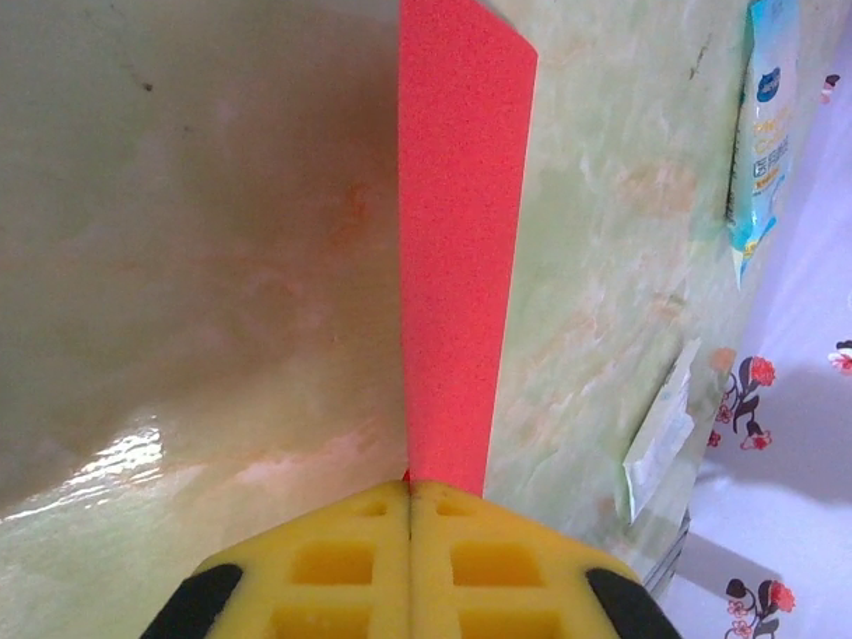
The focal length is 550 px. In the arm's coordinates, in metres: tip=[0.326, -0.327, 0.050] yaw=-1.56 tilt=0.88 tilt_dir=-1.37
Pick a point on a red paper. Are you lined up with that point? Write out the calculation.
Red paper: pixel (467, 66)
Where the gripper would land if lowered straight down: (284, 403)
Offset right in the picture ≈ 0.053 m
Offset up in the picture ≈ 0.068 m
Picture right, in the arm's axes = (cos(yaw), sin(yaw)) = (cos(-1.56), sin(-1.56)) = (0.011, -1.000)
Picture up, in the arm's axes = (-sin(yaw), cos(yaw)) = (1.000, 0.011)
Move = offset right × picture right + offset up × picture up = 0.053 × (0.011, -1.000) + 0.068 × (1.000, 0.011) = (0.069, -0.052) m
New position = tip + move = (0.326, -0.327) + (0.069, -0.052) = (0.395, -0.379) m
Distance to move = √(0.069² + (-0.052)²) = 0.086 m
Lined up (within 0.02 m)? 0.086 ≥ 0.02, so no
